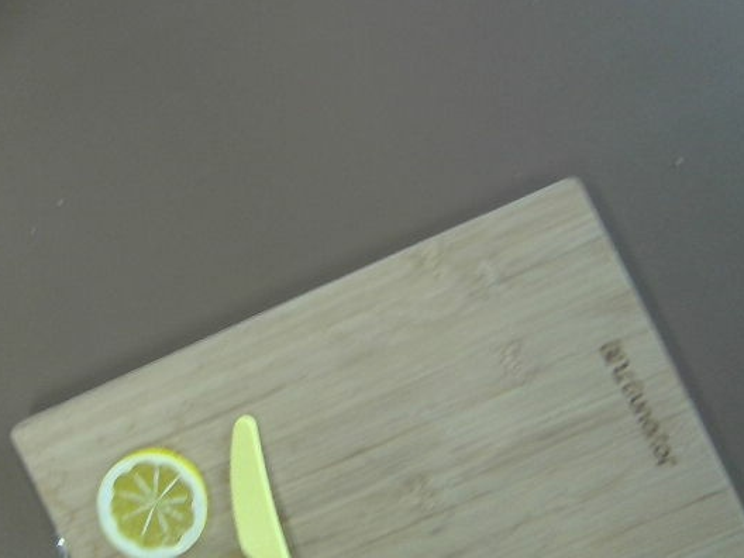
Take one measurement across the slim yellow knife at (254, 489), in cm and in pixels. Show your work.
Actual size ≈ 2.0 cm
Edges: (231, 495), (268, 486)
Size in the image = √((268 - 231)² + (495 - 486)²) = 38 px
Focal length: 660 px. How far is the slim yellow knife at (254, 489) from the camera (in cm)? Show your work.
Distance from the camera = focal length × actual size / size in the image = 660 × 2.0 / 38 = 34.7 cm
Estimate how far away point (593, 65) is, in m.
0.341
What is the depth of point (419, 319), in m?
0.333
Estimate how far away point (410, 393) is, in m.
0.334
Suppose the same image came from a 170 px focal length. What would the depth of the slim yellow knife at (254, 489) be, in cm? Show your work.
Distance from the camera = focal length × actual size / size in the image = 170 × 2.0 / 38 = 8.9 cm
